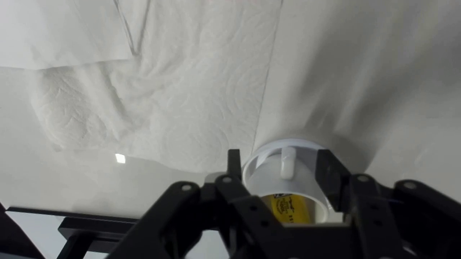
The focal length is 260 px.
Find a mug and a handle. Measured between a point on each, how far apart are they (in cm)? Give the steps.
Mug: pixel (282, 185), depth ~ 17.8 cm
Handle: pixel (287, 163), depth ~ 17.9 cm
Gap across the image ~ 1.5 cm
Depth gap = 17.9 - 17.8 = 0.1 cm
Total distance = sqrt(gap across the image**2 + depth gap**2) = sqrt(1.5**2 + 0.1**2) = 1.5 cm
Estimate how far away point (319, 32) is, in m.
0.154
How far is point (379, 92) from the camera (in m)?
0.176
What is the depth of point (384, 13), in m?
0.143
